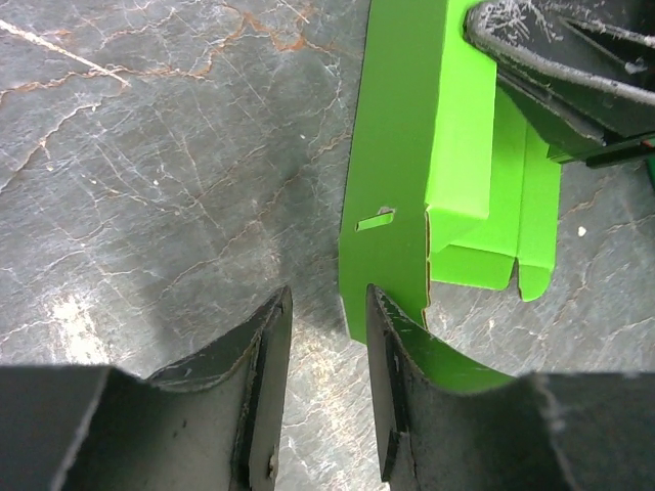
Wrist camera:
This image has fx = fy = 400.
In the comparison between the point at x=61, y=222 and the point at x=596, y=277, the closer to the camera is the point at x=61, y=222.
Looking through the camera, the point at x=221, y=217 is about 173 millimeters away.
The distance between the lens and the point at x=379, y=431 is 118 millimeters.
